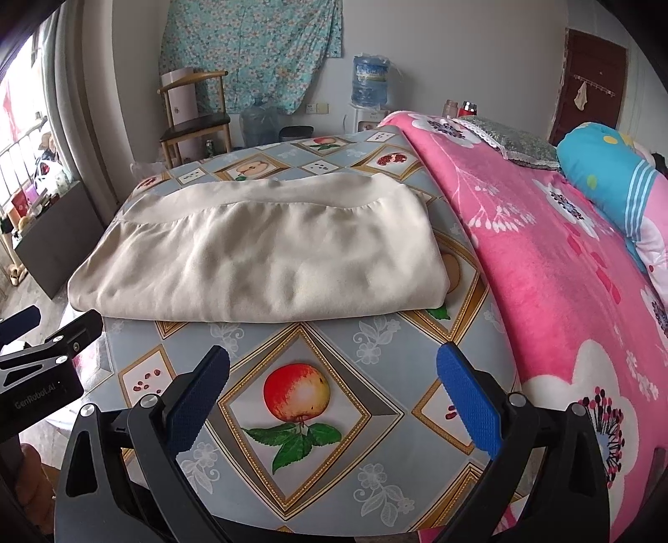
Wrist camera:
Tell me how far into the scene point (435, 71) sits, measured from the camera. Answer in cm.
=> 142 centimeters
Can you measure point (278, 74) to point (395, 64) (cm)?
=> 87 centimeters
Find the distance between point (320, 87) and the camera. Answer in cm.
=> 153 centimeters
How far away does point (453, 120) sit from the point where this was shot (cm)?
=> 71 centimeters
Which one is closer up, point (175, 212) or point (260, 70)?
=> point (175, 212)
What distance separates point (395, 64) from the camera (cm)?
=> 139 centimeters
